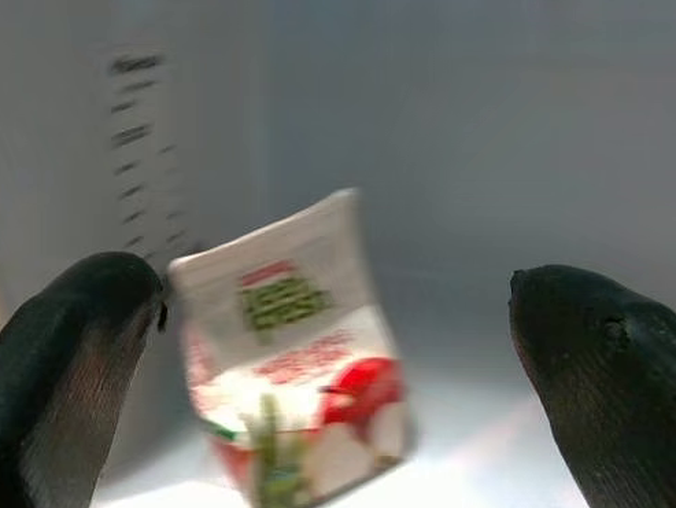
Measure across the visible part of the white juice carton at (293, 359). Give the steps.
Real size ~ 7.8 cm
Edge pixels: (189, 385), (390, 335)
Apparent size = sqrt((390 - 189)**2 + (385 - 335)**2) = 207 px
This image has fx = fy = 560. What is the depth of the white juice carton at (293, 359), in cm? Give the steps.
Depth = focal length * real size / apparent size = 560 * 7.8 / 207 = 21.1 cm
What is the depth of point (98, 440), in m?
0.078
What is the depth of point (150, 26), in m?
0.215
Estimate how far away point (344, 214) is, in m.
0.195
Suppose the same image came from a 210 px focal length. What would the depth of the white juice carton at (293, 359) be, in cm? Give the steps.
Depth = focal length * real size / apparent size = 210 * 7.8 / 207 = 7.9 cm
